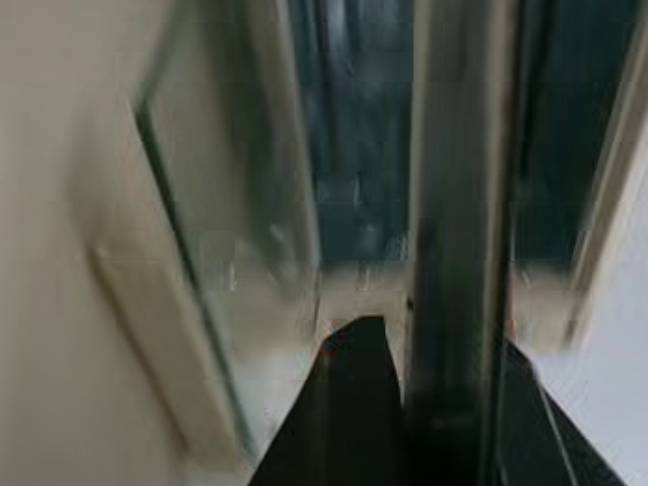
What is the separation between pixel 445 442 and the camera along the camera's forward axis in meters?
0.06

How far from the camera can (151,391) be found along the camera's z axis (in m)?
0.24

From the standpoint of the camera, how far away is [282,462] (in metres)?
0.07

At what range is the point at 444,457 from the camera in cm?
6.1

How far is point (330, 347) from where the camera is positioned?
0.258ft

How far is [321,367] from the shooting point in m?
0.07

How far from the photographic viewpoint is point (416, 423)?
0.06 metres

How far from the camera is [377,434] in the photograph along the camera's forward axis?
6.5 centimetres
